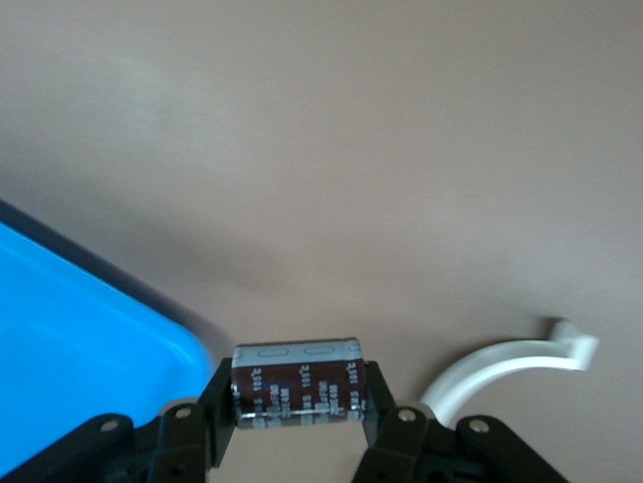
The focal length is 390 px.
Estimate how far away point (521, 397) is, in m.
0.281
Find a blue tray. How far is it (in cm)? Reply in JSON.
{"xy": [87, 352], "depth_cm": 28.0}
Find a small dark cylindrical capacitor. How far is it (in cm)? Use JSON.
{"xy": [286, 382], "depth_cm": 13.8}
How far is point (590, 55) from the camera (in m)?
0.252
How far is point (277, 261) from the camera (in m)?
0.271
